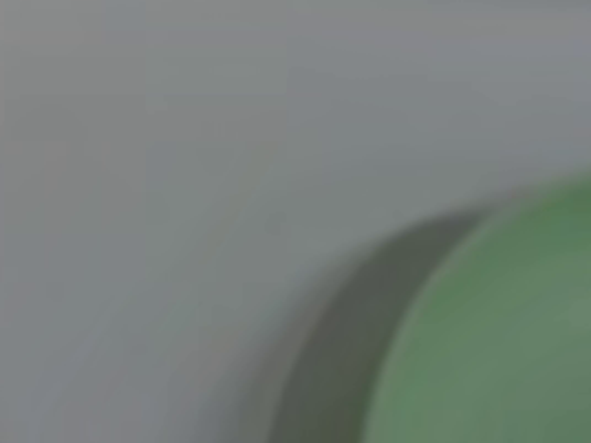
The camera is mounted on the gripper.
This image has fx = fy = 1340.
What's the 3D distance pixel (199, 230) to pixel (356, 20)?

~7.1 centimetres

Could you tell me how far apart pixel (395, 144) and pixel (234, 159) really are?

~3.8 centimetres

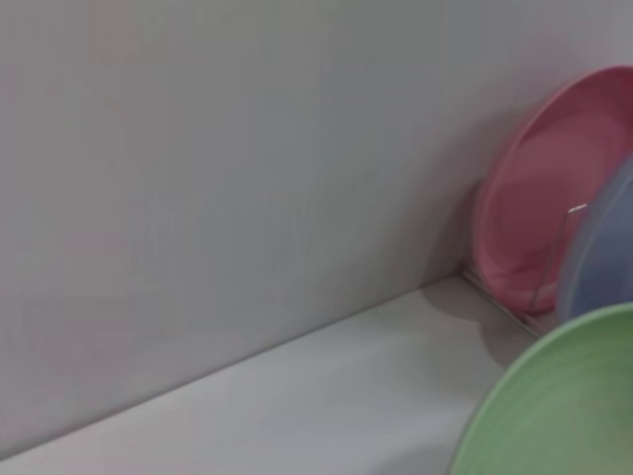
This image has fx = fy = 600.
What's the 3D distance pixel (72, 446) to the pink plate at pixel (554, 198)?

~39.8 centimetres

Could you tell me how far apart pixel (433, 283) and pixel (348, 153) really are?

~19.5 centimetres

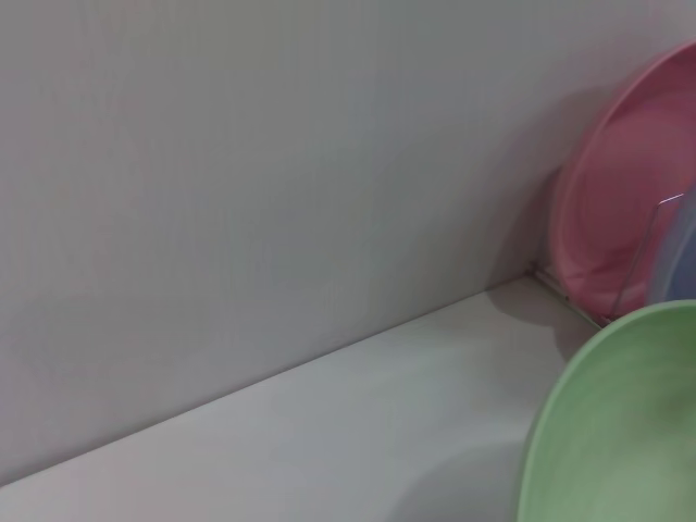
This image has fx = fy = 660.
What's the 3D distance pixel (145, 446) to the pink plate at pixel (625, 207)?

~36.0 centimetres

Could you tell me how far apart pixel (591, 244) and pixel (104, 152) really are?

~32.8 centimetres

